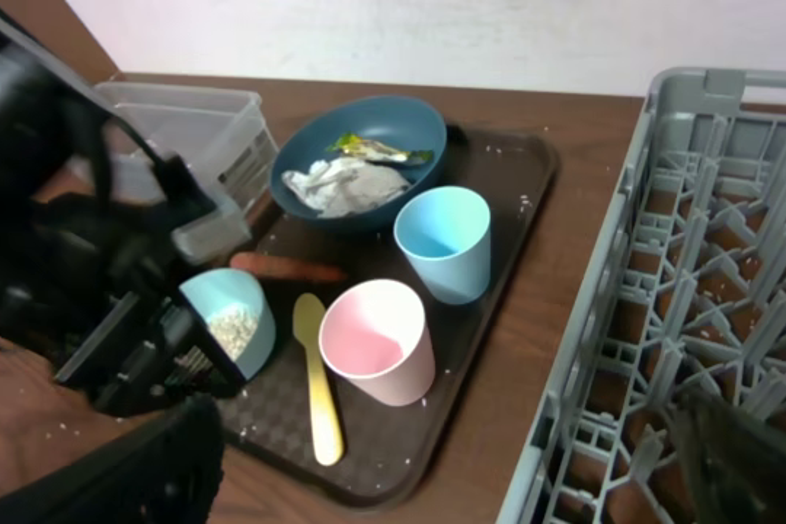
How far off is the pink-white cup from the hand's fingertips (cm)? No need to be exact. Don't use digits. twenty-eight centimetres
